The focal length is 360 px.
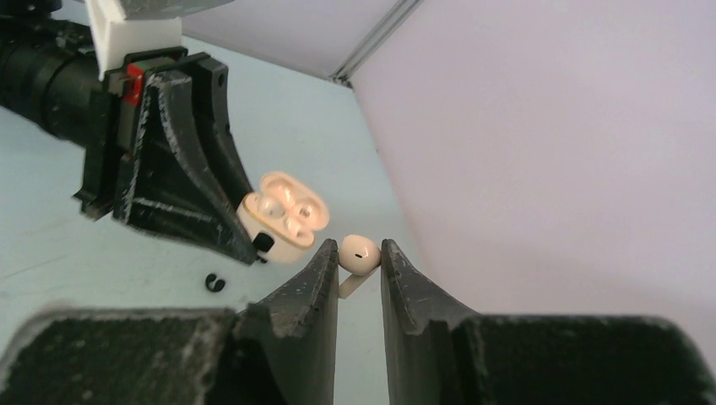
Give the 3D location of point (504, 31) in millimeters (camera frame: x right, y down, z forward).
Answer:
(282, -337, 708)

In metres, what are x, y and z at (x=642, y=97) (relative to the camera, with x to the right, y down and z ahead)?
(0.439, -0.165, 0.561)

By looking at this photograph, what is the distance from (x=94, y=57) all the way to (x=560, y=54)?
2.269ft

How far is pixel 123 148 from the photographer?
20.4 cm

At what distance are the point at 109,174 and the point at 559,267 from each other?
675 mm

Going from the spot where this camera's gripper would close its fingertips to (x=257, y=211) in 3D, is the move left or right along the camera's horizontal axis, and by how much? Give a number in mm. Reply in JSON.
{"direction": "left", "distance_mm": 65}

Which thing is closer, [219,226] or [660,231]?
[219,226]

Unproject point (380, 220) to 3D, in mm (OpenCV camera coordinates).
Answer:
(42, 39, 798)

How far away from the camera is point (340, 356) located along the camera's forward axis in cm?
57.4

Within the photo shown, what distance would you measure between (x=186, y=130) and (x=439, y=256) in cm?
68.6

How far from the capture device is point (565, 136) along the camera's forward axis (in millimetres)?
637

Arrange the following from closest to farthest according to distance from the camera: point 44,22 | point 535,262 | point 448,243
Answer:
point 44,22
point 535,262
point 448,243

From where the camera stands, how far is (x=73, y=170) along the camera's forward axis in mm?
442

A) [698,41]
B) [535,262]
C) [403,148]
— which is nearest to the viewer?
[698,41]

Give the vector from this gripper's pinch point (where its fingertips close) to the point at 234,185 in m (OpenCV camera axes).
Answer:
(-0.084, -0.030, 0.093)

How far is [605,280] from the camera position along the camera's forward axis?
597 mm

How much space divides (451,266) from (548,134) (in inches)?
12.84

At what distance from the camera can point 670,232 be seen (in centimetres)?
54.0

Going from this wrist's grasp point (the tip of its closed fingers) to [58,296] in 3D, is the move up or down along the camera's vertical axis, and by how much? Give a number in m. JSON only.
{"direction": "down", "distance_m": 0.081}

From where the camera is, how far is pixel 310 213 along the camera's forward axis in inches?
9.60

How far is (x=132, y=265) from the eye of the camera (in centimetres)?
43.8

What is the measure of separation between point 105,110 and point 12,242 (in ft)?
1.040

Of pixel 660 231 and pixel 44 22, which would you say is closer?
pixel 44 22

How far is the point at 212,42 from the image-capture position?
784 millimetres

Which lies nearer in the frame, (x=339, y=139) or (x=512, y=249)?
(x=512, y=249)

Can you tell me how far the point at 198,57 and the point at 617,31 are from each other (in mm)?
659

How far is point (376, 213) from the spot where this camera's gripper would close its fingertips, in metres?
0.653
